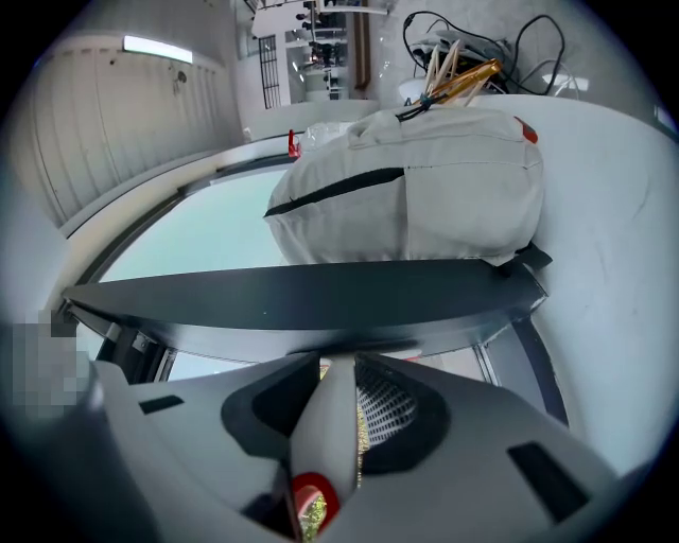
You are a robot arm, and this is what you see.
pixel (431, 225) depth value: 156 mm
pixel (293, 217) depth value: 185 mm
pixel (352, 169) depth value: 146 mm
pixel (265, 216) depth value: 215 mm
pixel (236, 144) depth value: 1960 mm
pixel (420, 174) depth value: 134 mm
